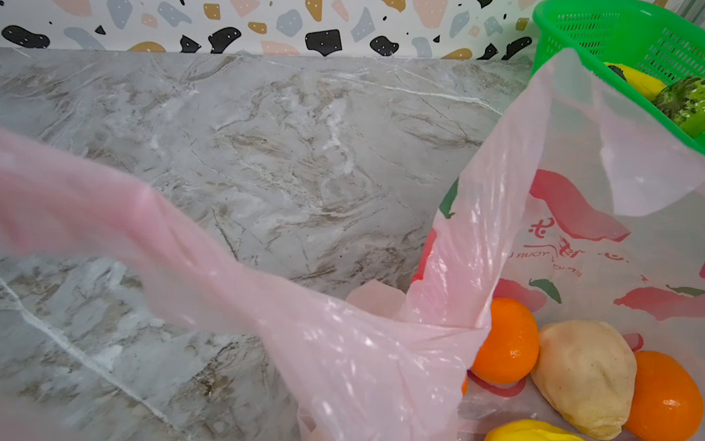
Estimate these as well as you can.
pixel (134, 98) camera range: 457 mm.
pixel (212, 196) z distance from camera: 371 mm.
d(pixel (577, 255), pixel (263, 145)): 338 mm.
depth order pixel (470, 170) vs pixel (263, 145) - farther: Pixel (263, 145).
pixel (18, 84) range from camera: 454 mm.
